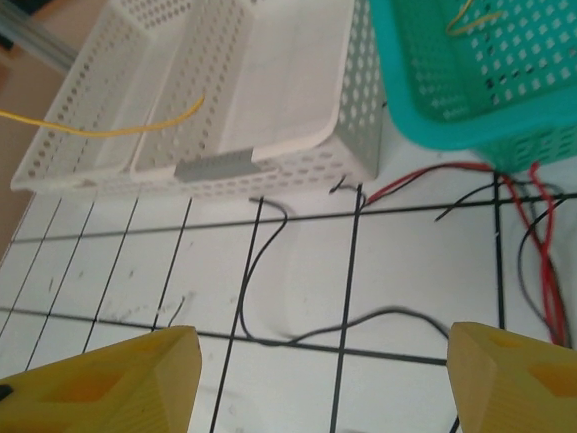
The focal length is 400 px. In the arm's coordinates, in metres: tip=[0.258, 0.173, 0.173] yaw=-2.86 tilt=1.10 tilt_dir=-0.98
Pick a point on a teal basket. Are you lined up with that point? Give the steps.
Teal basket: at (533, 85)
Where the gripper would land if lowered straight down: (478, 396)
Error right in the image ≈ 0.079 m
Error up in the image ≈ 0.188 m
Image right, in the arm's axes = (cos(yaw), sin(yaw)) = (cos(-2.86), sin(-2.86)) = (-0.961, -0.278)
Image up, in the arm's axes = (-sin(yaw), cos(yaw)) = (0.278, -0.961)
Move = error right * image right + error up * image up = 0.079 * (-0.961, -0.278) + 0.188 * (0.278, -0.961) = (-0.024, -0.203) m
Goal = tip + move = (0.258, 0.173) + (-0.024, -0.203) = (0.234, -0.030) m
Distance to move = sqrt((-0.024)^2 + (-0.203)^2) = 0.204 m
Lined up (within 0.02 m)? 0.204 >= 0.02, so no
